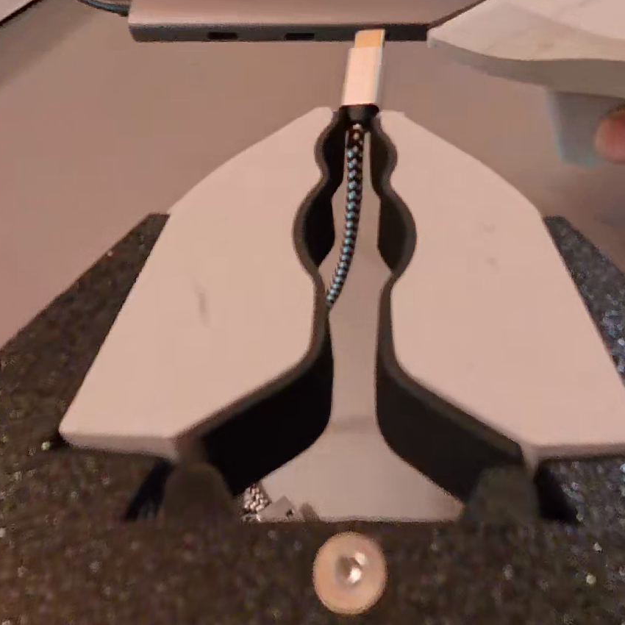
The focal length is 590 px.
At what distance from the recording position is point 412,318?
79 millimetres

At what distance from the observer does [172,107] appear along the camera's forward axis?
32.8cm

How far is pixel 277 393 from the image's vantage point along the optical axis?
7.3cm

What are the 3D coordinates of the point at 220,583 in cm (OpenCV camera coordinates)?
(-0.7, 2.1, 5.6)

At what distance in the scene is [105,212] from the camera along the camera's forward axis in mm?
310

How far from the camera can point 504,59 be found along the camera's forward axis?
0.430 ft

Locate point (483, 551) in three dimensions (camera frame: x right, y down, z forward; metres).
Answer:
(0.015, 0.019, 0.056)

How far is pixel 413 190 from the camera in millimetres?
97

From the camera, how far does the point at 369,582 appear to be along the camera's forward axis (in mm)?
58

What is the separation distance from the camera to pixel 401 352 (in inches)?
2.96

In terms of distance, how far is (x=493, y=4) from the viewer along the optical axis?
0.129 m

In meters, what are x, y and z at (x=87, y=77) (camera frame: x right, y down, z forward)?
(-0.141, -0.150, 0.359)
